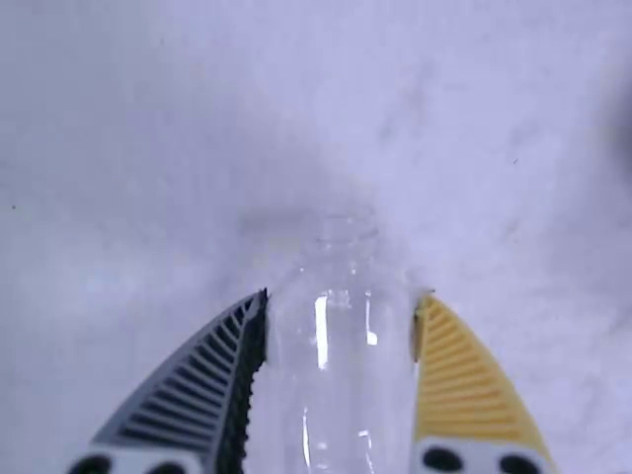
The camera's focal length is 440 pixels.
Report the depth value at the spot at pixel (121,101).
=> 5 in
Report the depth value at the spot at pixel (120,319).
(A) 11 in (B) 6 in (C) 3 in (D) 21 in
=> B
Report the depth value at the spot at pixel (281,175).
(A) 3 in (B) 5 in
=> B
